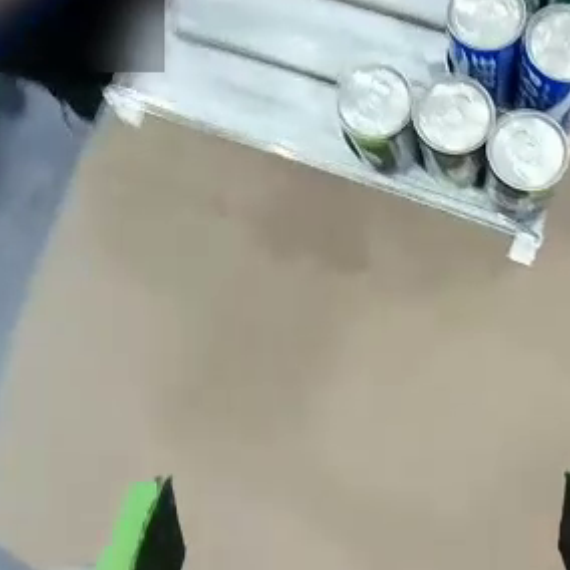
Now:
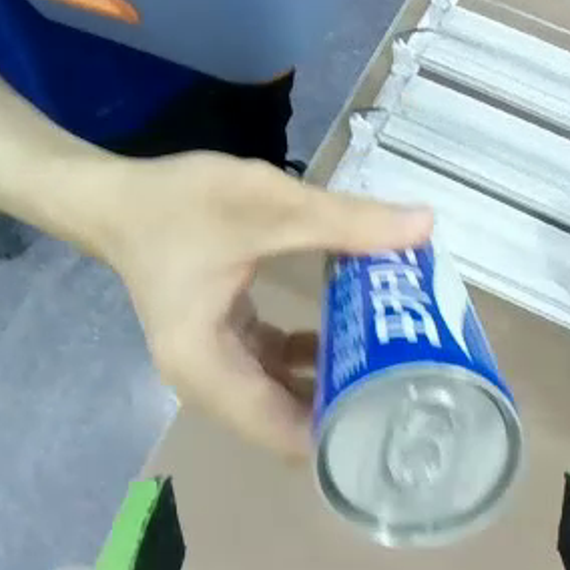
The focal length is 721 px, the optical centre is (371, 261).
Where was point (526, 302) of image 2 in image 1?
[296, 155]
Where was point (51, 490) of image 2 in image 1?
hidden
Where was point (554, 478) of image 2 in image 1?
[340, 313]
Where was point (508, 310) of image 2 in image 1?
[288, 165]
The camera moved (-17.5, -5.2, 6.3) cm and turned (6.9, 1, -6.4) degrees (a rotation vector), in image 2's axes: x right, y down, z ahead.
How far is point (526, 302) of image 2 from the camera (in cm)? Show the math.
In image 1: (296, 155)
Lens distortion: small
Without the rotation = (296, 155) rotated by (-6.9, -1, 6.4) degrees = (292, 234)
Parallax in x = 292 - 526 = -234 px
Pixels from centre = 292 - 371 = -79 px
Depth = (focal length · move right - pixels from centre · move ahead) / parallax = (721 · (-17.5) - (-79) · 6.3) / (-234) = (-12617.5 - (-497.7)) / (-234) = -12119.8 / (-234) = 51.8 cm
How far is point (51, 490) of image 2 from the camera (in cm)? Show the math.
In image 1: hidden, so can't triangulate
Depth ≈ 138.6 cm
